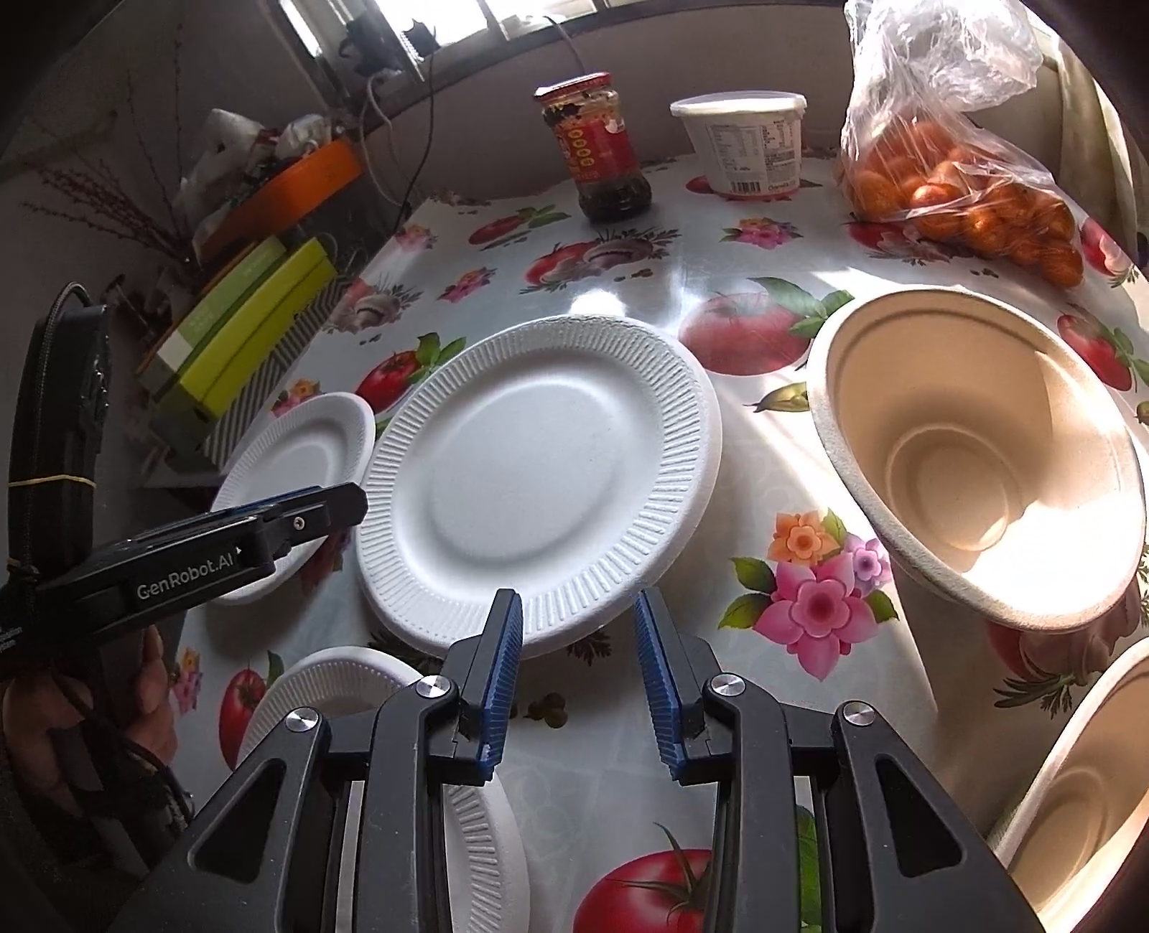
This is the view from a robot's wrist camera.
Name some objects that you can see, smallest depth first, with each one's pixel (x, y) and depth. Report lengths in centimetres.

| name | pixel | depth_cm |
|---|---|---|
| white paper plate | [566, 463] | 19.2 |
| orange fruit | [875, 198] | 20.3 |
| glass jar with red lid | [583, 113] | 24.9 |
| white paper plate | [327, 440] | 28.0 |

